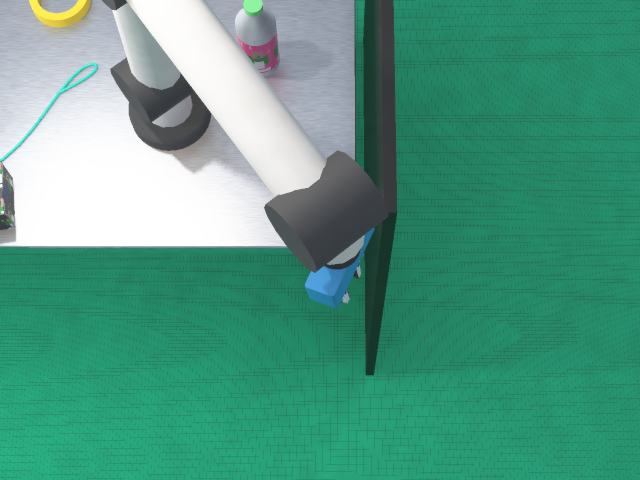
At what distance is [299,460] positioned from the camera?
2.629m

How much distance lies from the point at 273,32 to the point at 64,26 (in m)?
0.401

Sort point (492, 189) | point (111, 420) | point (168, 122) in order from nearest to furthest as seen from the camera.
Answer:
point (168, 122)
point (111, 420)
point (492, 189)

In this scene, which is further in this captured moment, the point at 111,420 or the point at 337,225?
the point at 111,420

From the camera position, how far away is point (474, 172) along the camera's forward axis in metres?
2.861

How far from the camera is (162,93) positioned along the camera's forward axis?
173.9 cm

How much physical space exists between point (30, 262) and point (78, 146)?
3.206 ft

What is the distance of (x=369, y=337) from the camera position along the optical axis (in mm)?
2366

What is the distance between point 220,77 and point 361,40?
5.513ft

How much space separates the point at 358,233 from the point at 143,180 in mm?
622

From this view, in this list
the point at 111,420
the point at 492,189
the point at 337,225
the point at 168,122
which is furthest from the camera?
the point at 492,189

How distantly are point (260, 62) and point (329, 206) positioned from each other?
0.620 m

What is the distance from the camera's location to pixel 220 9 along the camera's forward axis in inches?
77.97

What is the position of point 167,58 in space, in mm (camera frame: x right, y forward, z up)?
(-223, 1650, 266)

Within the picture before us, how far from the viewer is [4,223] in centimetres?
182.5

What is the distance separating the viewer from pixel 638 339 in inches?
106.79

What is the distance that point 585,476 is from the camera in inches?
102.65

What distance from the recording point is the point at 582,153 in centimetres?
287.4

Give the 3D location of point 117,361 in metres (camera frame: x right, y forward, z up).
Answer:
(-0.487, 2.713, -0.292)

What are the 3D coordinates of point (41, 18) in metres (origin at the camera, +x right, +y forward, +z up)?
(-0.484, 1.961, 0.385)

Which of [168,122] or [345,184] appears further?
[168,122]

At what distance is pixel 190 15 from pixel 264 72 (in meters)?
0.557

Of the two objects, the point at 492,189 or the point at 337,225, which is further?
the point at 492,189
